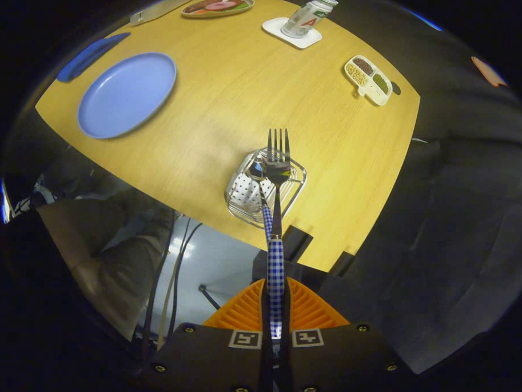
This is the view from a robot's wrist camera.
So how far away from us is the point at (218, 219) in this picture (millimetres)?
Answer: 303 mm
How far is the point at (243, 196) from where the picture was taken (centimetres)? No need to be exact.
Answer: 30 cm
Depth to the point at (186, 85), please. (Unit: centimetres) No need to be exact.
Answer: 25 cm
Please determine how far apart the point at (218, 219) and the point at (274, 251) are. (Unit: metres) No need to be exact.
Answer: 0.19 m
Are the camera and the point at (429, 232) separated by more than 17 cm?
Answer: yes
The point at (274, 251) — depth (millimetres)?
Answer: 136 mm
